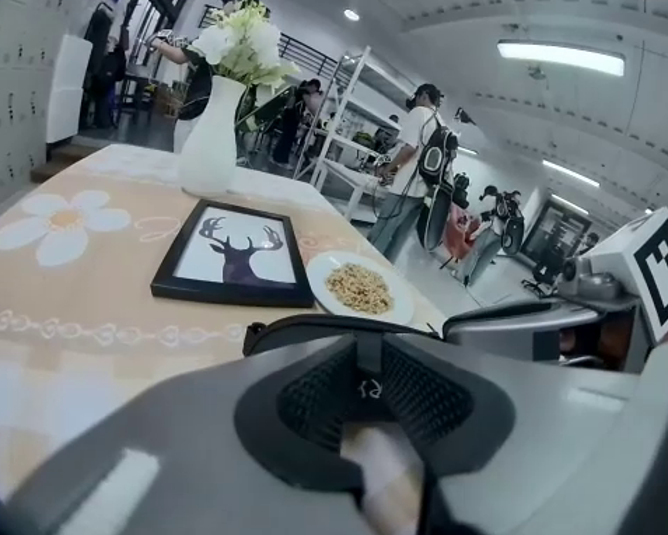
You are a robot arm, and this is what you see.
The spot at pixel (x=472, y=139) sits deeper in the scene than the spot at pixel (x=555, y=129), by 1.97 metres.
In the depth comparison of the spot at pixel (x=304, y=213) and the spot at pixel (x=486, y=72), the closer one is the spot at pixel (x=304, y=213).
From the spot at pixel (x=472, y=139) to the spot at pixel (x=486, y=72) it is 2.35 metres.
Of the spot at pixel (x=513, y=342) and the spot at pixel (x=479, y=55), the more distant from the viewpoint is the spot at pixel (x=479, y=55).
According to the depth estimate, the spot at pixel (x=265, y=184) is 0.52 metres from the camera.
